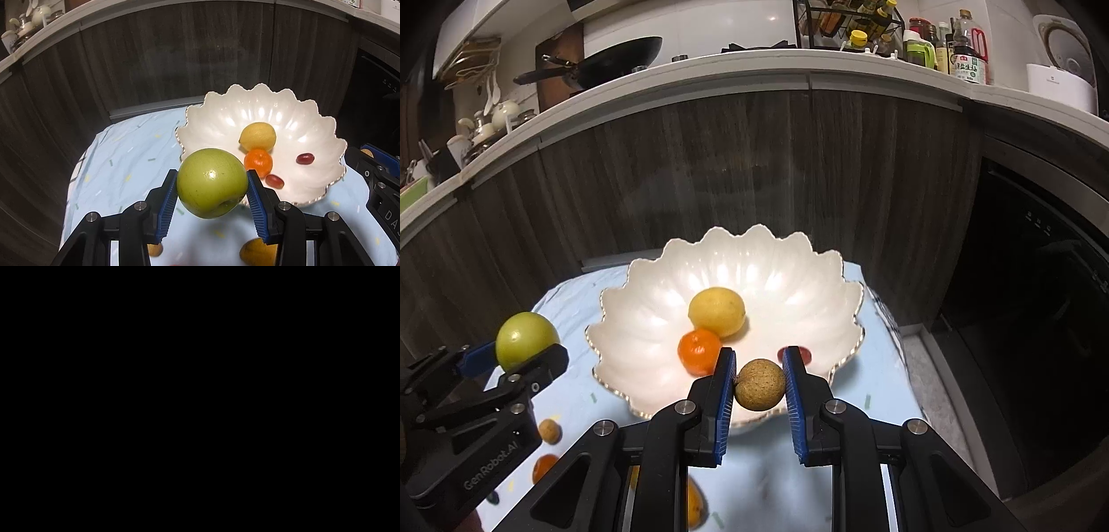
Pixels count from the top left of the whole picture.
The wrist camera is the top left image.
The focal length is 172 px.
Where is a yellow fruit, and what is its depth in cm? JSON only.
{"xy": [260, 254], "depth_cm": 15.4}
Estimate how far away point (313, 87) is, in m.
0.600
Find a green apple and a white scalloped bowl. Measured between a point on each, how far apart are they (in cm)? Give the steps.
Green apple: pixel (212, 183), depth: about 9.1 cm
White scalloped bowl: pixel (306, 119), depth: about 31.6 cm
Gap in the image plane: about 20.2 cm
Depth gap = 31.6 - 9.1 = 22.5 cm
Total distance = sqrt(gap in the image plane^2 + depth gap^2) = sqrt(20.2^2 + 22.5^2) = 30.2 cm
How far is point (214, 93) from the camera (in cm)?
34.9
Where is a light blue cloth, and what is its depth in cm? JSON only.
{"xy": [124, 152], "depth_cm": 32.0}
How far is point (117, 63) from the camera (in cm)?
43.8
